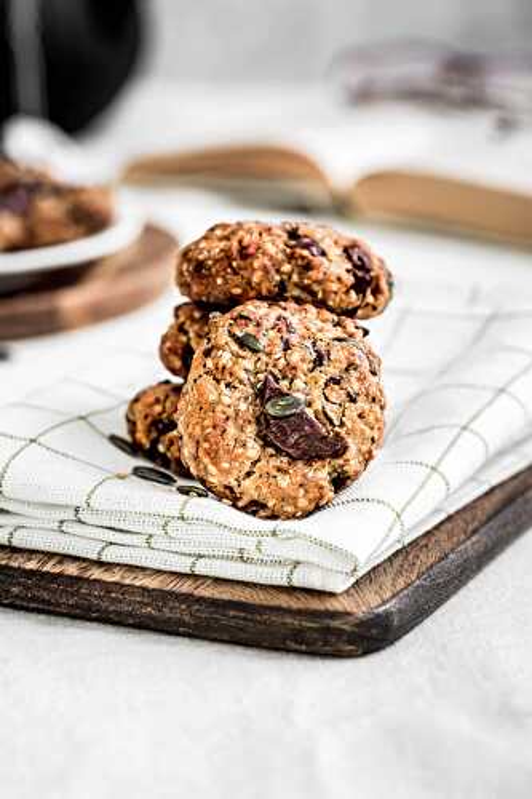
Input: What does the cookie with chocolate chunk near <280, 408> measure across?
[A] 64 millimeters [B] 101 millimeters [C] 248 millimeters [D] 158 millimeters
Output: A
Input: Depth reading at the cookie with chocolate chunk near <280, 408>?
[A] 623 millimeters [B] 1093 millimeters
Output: A
